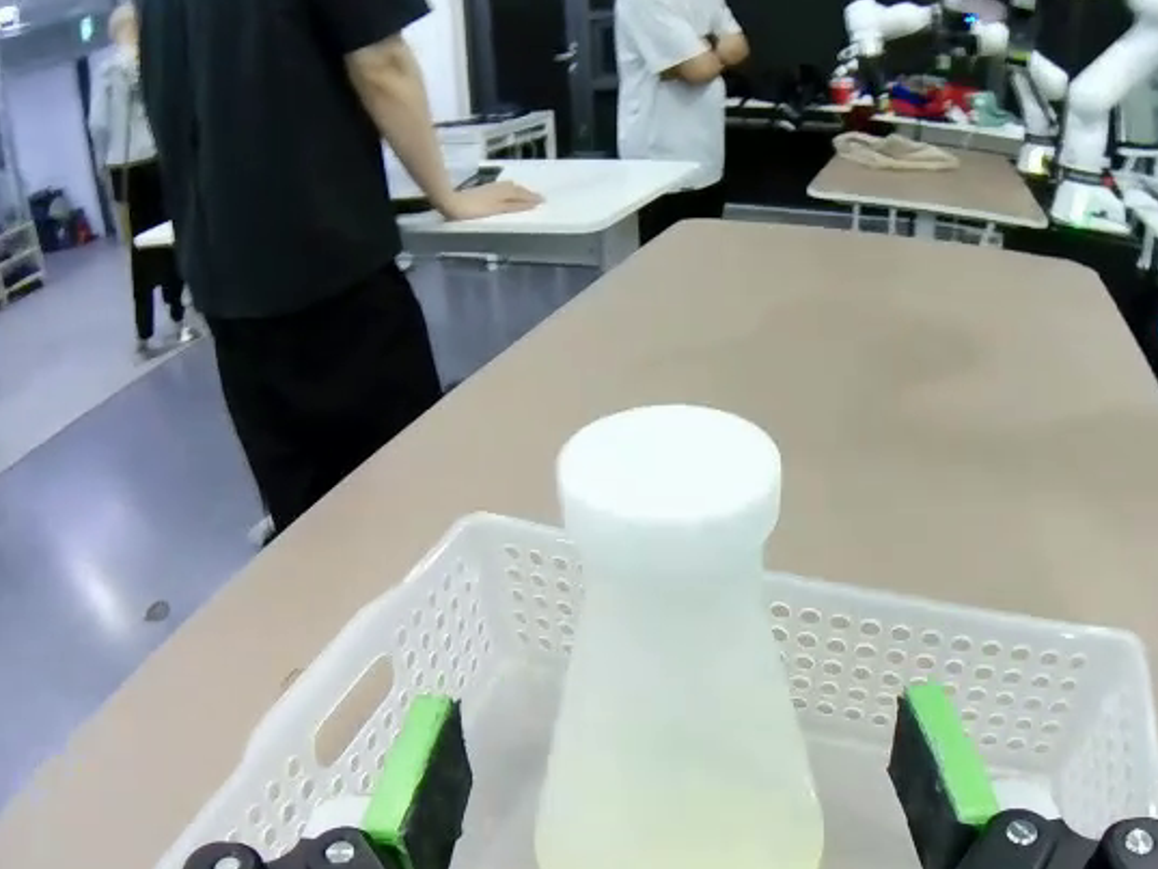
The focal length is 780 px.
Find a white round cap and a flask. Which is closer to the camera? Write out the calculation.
White round cap: at (658, 479), depth ~ 17.1 cm
Flask: at (678, 811), depth ~ 19.8 cm
Compare the depths: 17.1 < 19.8
Closer: white round cap
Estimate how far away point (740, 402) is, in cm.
59.0
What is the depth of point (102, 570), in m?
1.778
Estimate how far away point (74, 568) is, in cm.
177.9
